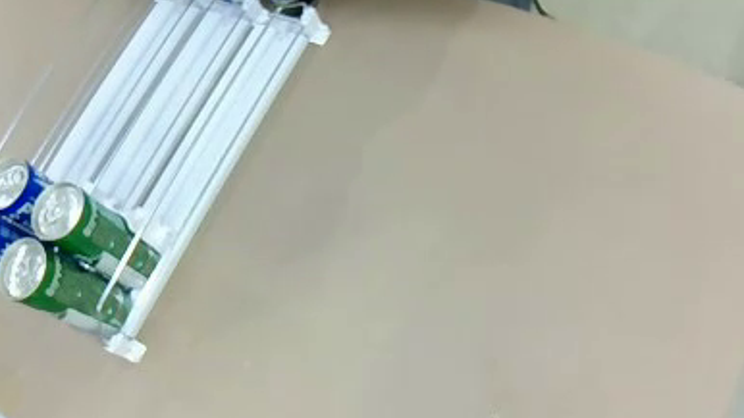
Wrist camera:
Comparing the green can near 37,276 with the can rack near 160,118, the nearer to the camera is the green can.
Measured across, the green can near 37,276 comes to 4.5 cm.
The real-world distance between the can rack near 160,118 and the green can near 37,276 is approximately 25.3 cm.
